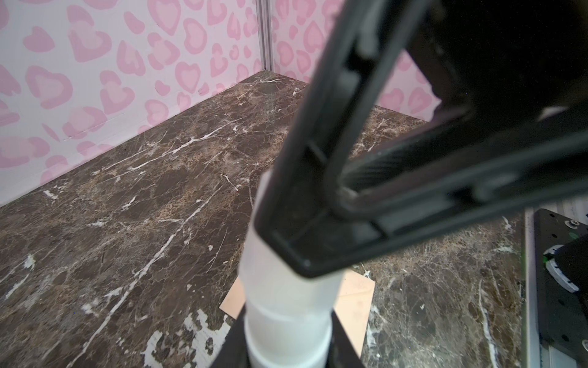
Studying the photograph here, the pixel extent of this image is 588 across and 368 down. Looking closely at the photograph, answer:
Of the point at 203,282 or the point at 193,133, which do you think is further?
the point at 193,133

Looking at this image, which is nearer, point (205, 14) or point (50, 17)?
point (50, 17)

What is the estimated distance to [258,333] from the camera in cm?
5.2

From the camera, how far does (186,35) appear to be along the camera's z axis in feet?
1.672

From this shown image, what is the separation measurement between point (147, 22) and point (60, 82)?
200mm

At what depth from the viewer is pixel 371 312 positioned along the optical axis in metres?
0.242

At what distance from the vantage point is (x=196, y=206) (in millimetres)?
343

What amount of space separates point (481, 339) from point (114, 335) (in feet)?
1.334

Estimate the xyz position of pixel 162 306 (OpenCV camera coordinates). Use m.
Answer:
(-0.150, 0.139, 0.250)

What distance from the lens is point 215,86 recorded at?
2.057 ft

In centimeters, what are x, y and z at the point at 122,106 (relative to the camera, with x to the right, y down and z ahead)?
(-36.9, -16.2, 46.4)

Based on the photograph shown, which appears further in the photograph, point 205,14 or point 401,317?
point 205,14

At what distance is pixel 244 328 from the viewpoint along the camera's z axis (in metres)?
0.068

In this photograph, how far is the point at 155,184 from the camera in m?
0.377

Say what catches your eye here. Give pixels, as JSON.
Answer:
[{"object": "white glue-stick tube", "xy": [287, 299]}]

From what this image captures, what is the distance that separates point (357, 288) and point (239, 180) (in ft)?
0.817

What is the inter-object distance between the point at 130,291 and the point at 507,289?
0.474 metres

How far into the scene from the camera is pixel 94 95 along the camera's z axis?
0.418 meters
